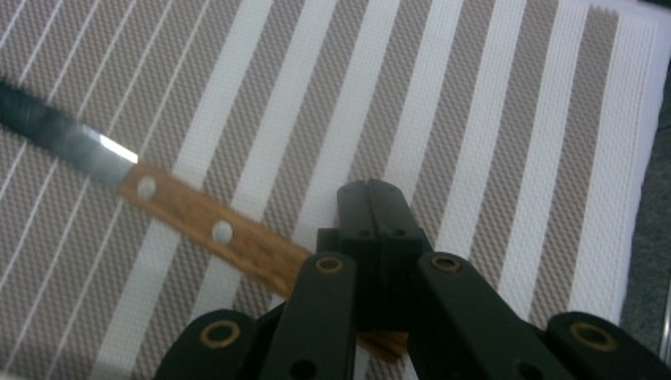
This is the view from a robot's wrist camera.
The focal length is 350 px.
* **estimated depth of the knife near (x=166, y=203):** 11.0 centimeters
* **the striped placemat near (x=489, y=119) depth estimate:** 12.1 centimeters
* **pixel (x=617, y=273) depth (from camera):** 11.2 centimeters
* **pixel (x=299, y=241) depth (from camera):** 11.2 centimeters
